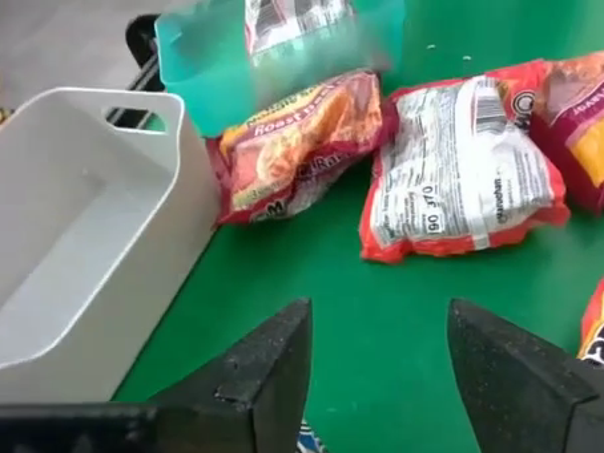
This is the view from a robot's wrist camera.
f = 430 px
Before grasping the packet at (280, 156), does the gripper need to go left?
Yes
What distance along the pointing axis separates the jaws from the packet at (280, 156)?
16.0cm
